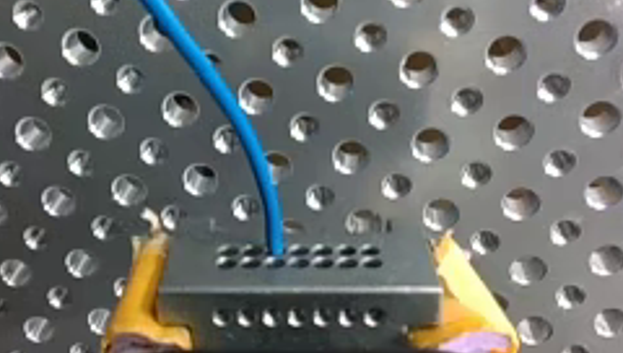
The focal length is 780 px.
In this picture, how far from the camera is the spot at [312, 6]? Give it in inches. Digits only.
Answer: 7.4
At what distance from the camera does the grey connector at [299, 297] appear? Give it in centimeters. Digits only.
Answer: 12.1
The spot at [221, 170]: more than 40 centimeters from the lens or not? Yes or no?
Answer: no
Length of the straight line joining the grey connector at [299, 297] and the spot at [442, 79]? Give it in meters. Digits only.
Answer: 0.086
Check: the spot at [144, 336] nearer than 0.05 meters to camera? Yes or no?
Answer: no
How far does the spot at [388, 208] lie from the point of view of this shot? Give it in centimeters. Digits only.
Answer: 20.5
